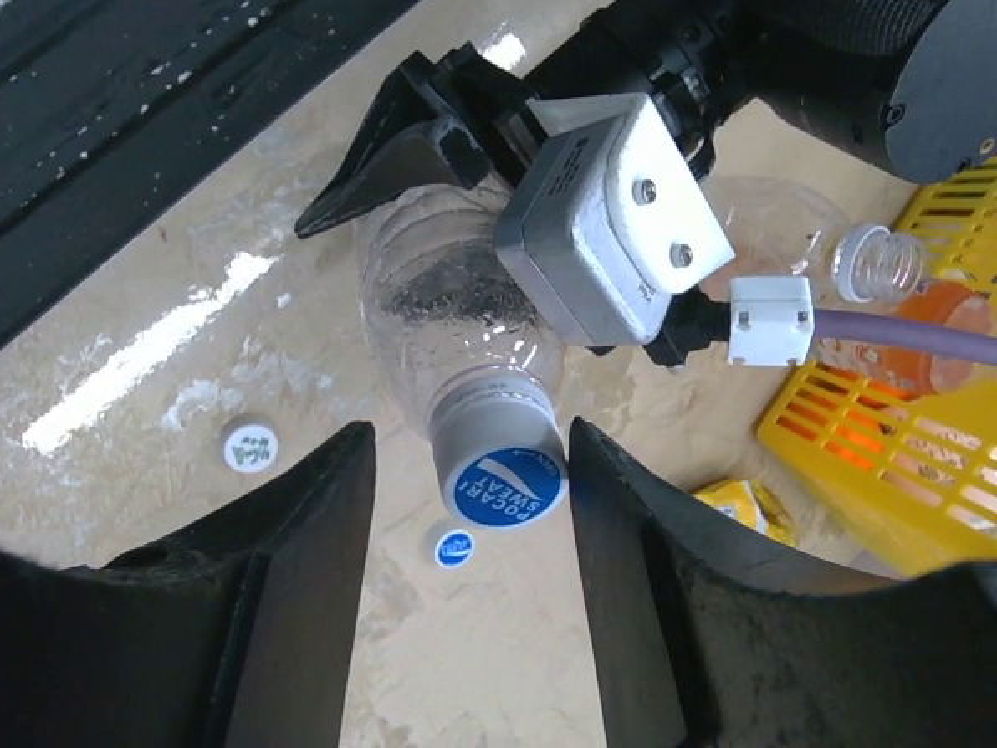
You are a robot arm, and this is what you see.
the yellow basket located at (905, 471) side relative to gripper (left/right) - right
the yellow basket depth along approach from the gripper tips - 0.144 metres
